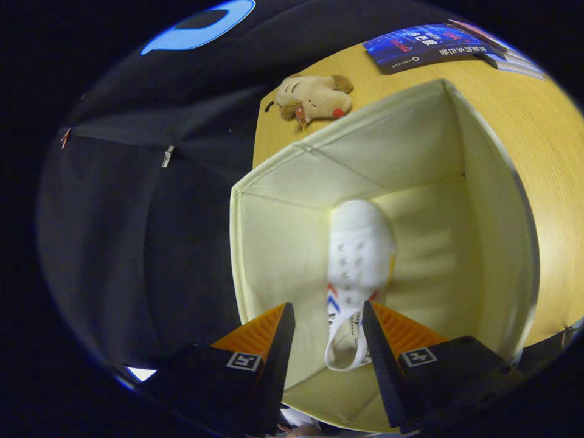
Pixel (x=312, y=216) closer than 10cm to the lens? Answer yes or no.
no

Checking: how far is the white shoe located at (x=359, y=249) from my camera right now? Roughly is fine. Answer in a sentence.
From the lens, the white shoe located at (x=359, y=249) is about 22cm away.

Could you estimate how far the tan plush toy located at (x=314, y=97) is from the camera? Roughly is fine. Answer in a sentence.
The distance from the camera to the tan plush toy located at (x=314, y=97) is 29cm.

